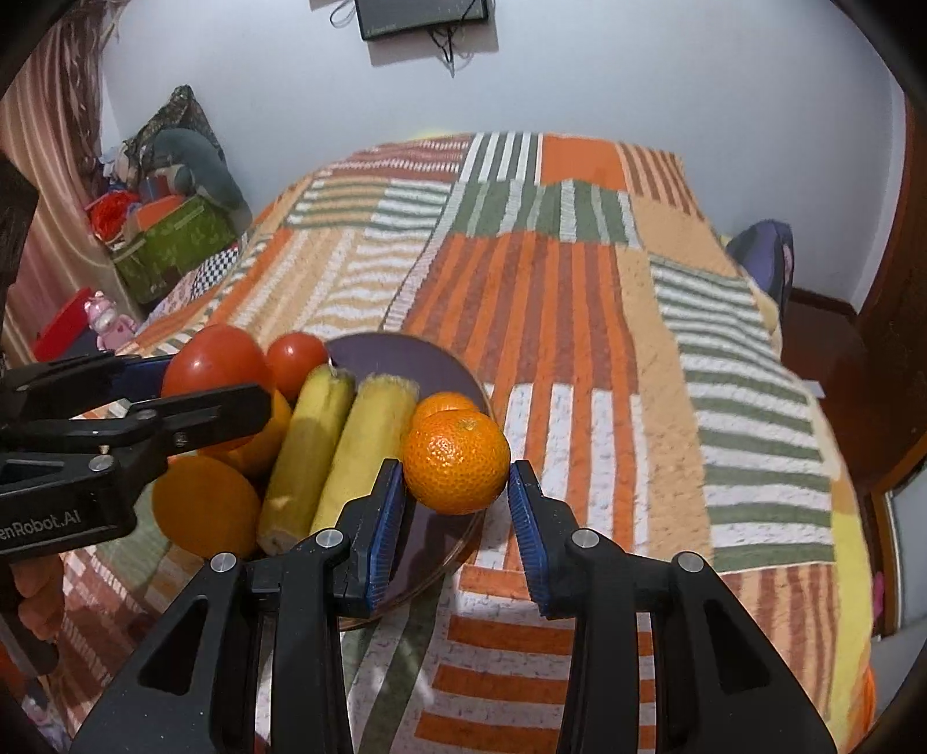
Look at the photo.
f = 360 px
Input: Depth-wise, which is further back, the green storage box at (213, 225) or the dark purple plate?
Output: The green storage box is the farther one.
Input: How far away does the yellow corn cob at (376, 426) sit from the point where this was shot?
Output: The camera is 0.166 meters from the yellow corn cob at (376, 426).
